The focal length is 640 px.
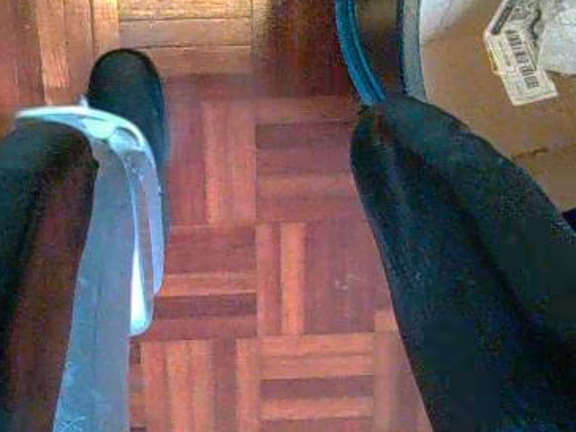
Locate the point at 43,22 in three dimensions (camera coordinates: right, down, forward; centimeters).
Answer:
(-22.9, -18.1, 57.4)

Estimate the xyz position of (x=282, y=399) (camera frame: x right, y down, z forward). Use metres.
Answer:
(-0.008, 0.199, 0.711)

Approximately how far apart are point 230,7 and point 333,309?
32.6 centimetres

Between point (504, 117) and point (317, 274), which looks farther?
point (317, 274)

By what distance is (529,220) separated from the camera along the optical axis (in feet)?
0.218

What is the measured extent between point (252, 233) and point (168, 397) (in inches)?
8.13

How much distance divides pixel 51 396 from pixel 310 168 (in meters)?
0.583

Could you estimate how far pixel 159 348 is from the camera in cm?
68.8

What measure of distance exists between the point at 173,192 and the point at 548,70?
0.354 meters

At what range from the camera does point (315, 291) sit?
26.81 inches

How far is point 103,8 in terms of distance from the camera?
1.898 ft

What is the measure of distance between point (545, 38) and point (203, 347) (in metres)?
0.439

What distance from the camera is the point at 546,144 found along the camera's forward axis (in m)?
0.533

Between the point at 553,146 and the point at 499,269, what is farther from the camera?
the point at 553,146

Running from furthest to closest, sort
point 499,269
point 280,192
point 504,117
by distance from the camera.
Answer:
1. point 280,192
2. point 504,117
3. point 499,269

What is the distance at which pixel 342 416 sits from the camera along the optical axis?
28.38 inches

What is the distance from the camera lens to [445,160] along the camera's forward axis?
2.97 inches

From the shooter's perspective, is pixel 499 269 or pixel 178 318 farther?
pixel 178 318

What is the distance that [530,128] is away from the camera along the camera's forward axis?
53.1cm

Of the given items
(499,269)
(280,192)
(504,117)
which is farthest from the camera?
(280,192)

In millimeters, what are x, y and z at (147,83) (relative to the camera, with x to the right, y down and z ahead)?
(-130, -123, 580)

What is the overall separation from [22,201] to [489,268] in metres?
0.049

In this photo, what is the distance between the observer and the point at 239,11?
59.5cm
